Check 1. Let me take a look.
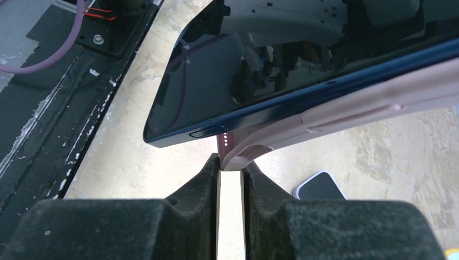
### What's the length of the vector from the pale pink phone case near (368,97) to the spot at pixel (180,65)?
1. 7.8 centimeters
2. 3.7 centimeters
1. 7.8 centimeters

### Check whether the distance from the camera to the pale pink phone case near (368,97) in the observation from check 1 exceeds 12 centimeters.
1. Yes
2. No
2. No

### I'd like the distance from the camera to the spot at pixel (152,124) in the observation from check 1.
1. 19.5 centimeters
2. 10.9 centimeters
2. 10.9 centimeters

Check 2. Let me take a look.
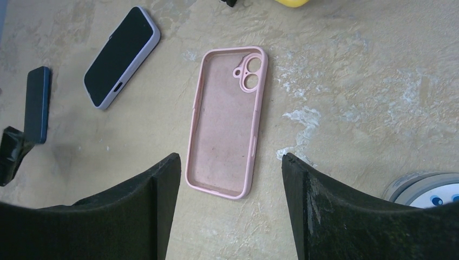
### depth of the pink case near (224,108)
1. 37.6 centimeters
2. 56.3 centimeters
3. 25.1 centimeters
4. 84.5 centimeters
3. 25.1 centimeters

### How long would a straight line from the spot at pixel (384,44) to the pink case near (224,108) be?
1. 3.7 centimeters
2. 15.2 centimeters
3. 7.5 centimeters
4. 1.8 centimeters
2. 15.2 centimeters

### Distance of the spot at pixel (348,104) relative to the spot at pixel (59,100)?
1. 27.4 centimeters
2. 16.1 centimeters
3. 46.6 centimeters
3. 46.6 centimeters

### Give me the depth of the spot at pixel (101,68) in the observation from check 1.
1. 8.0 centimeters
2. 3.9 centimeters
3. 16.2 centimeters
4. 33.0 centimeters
4. 33.0 centimeters

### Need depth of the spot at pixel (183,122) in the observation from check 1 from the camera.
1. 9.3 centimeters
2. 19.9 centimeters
1. 9.3 centimeters

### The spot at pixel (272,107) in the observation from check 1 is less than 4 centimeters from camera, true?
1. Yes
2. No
2. No

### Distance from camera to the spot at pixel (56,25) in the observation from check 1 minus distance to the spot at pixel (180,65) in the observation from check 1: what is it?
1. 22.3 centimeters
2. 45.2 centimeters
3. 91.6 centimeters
1. 22.3 centimeters

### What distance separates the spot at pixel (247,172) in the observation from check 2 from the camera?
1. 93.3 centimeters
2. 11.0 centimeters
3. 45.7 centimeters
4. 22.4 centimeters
4. 22.4 centimeters

